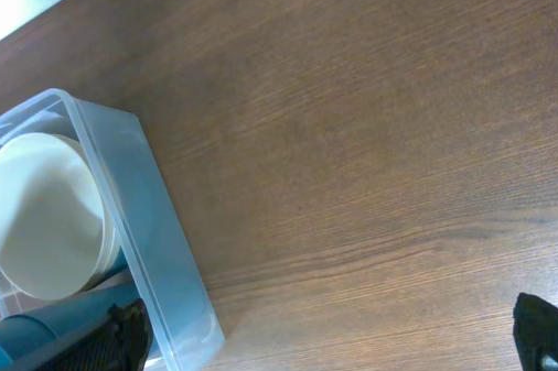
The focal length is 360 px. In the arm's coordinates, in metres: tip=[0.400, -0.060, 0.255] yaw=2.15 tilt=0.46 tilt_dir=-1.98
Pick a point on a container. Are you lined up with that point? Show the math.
Container: pixel (106, 128)
Where the gripper would land: (396, 210)
Offset right in the picture: about -0.283 m
Offset up in the picture: about 0.081 m
Picture right, in the arm's axes = (cos(yaw), sin(yaw)) = (cos(2.15), sin(2.15)) = (-0.547, 0.837)
Picture up, in the arm's axes = (-sin(yaw), cos(yaw)) = (-0.837, -0.547)
Move = offset right * picture right + offset up * picture up = -0.283 * (-0.547, 0.837) + 0.081 * (-0.837, -0.547) = (0.087, -0.281) m
Target = tip + move = (0.400, -0.060) + (0.087, -0.281) = (0.487, -0.341) m
Distance to move = sqrt(0.087^2 + (-0.281)^2) = 0.294 m
Lined up (within 0.02 m)? 0.294 >= 0.02, so no
